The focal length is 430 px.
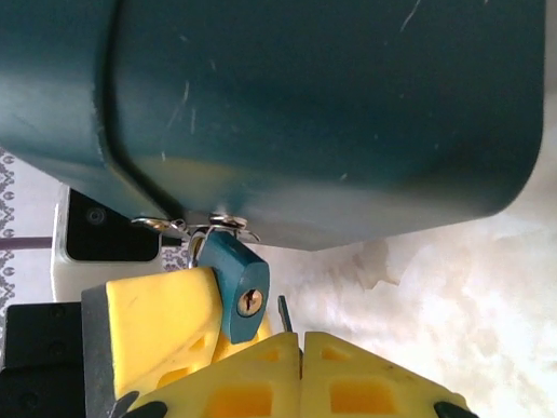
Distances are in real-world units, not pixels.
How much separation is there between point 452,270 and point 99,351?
12.6cm

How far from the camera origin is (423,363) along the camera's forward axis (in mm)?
183

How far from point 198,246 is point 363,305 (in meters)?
0.125

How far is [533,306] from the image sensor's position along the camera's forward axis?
127mm

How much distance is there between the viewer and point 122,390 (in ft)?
0.382

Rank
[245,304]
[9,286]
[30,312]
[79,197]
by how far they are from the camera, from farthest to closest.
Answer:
[9,286] → [79,197] → [30,312] → [245,304]

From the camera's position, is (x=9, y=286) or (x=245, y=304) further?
(x=9, y=286)

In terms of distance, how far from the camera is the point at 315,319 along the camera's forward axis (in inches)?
11.84

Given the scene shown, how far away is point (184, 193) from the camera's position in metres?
0.090

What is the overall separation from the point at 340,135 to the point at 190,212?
7.0 centimetres

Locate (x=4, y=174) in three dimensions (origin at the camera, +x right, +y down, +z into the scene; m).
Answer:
(-0.439, -0.056, 0.698)

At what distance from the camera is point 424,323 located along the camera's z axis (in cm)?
18.0

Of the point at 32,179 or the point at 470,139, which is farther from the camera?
the point at 32,179

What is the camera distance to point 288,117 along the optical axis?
0.056 meters

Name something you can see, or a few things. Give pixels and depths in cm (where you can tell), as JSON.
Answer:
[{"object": "dark teal box", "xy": [280, 71], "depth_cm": 5.5}, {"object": "small teal padlock", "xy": [238, 282], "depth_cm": 11.4}, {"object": "key", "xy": [285, 313]}]

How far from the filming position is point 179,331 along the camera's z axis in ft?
0.390

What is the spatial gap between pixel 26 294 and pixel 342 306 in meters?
0.603

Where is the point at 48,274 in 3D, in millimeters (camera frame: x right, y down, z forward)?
(-364, 104, 691)
